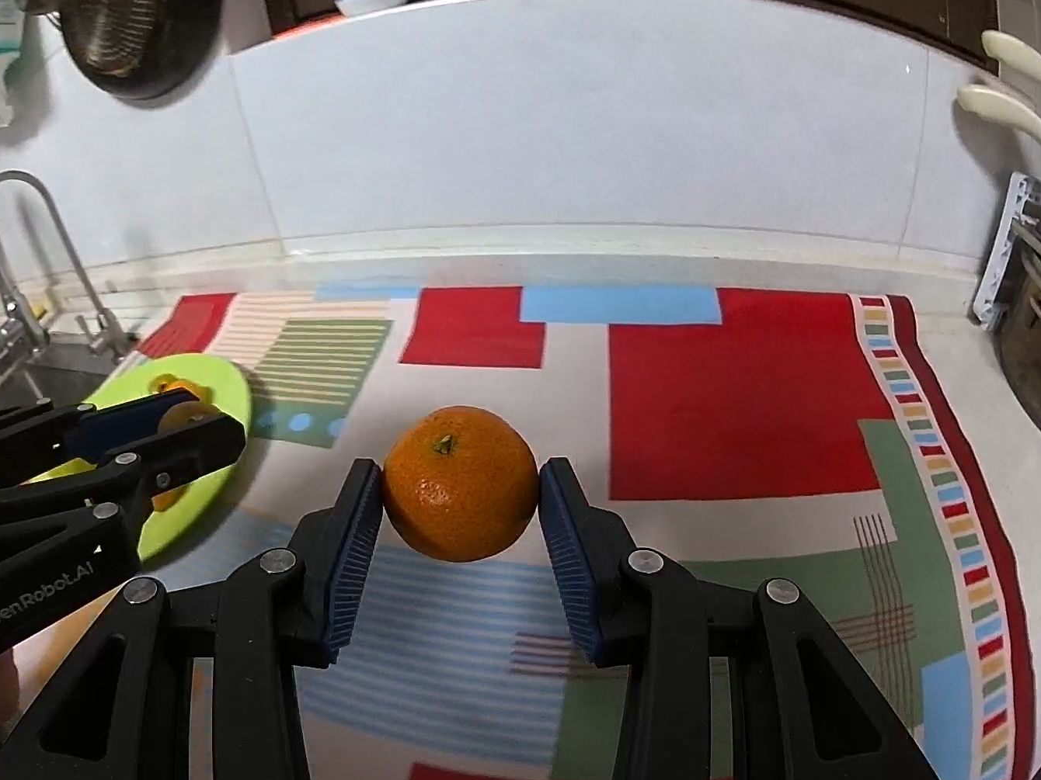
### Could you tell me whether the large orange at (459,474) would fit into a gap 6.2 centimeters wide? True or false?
true

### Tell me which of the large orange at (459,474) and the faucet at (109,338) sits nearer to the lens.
the large orange

